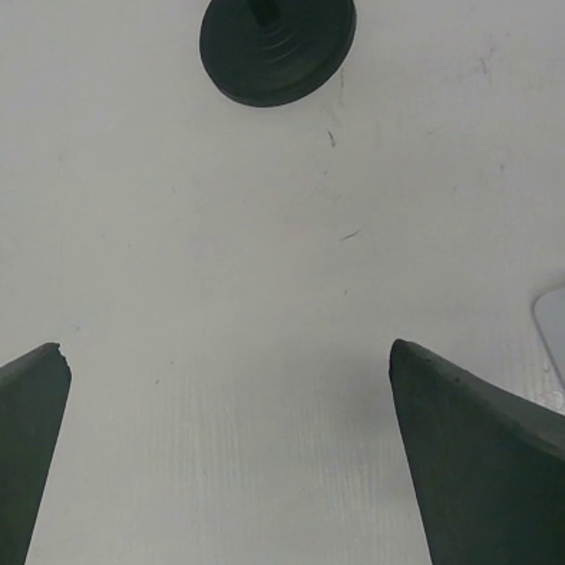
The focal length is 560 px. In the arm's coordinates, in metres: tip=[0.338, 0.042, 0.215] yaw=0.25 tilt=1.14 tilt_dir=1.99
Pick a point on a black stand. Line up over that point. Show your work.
Black stand: at (278, 26)
Where the gripper would land: (354, 390)
Offset right in the image: about -0.034 m
Offset up in the image: about 0.243 m
Image right, in the arm's axes = (cos(yaw), sin(yaw)) = (cos(0.25), sin(0.25)) = (0.969, 0.247)
Image up, in the arm's axes = (-sin(yaw), cos(yaw)) = (-0.247, 0.969)
Move = offset right * image right + offset up * image up = -0.034 * (0.969, 0.247) + 0.243 * (-0.247, 0.969) = (-0.093, 0.227) m
Goal = tip + move = (0.338, 0.042) + (-0.093, 0.227) = (0.245, 0.269) m
Distance to move = sqrt((-0.093)^2 + 0.227^2) = 0.245 m
Lined up already (within 0.02 m)? 0.245 >= 0.02, so no
